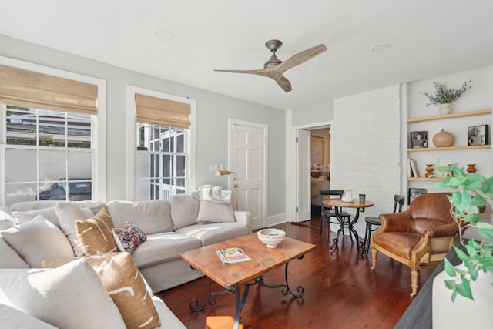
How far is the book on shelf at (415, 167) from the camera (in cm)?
361.6
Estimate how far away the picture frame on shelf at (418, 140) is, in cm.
363.0
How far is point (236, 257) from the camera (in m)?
2.02
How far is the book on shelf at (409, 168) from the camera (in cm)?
364.3
